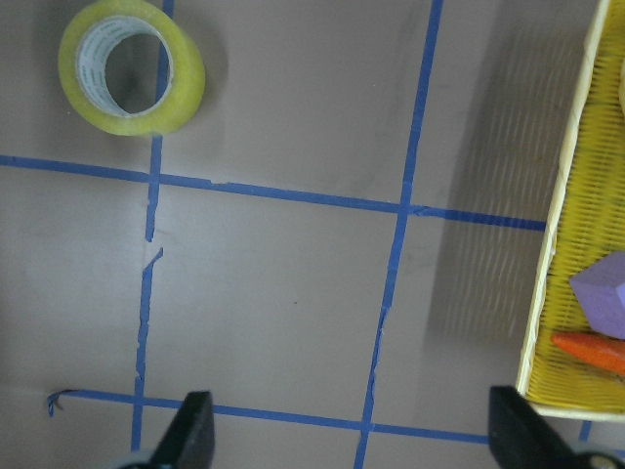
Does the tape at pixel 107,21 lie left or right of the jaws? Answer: Left
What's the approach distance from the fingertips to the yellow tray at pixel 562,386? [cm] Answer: 25.7 centimetres
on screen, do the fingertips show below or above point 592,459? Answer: Above
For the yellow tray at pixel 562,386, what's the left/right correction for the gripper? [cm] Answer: Right by 22.0 centimetres
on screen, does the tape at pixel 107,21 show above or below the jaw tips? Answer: Above
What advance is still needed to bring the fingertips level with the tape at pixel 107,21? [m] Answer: 0.233 metres
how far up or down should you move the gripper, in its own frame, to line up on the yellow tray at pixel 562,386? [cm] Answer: Down by 11.1 centimetres
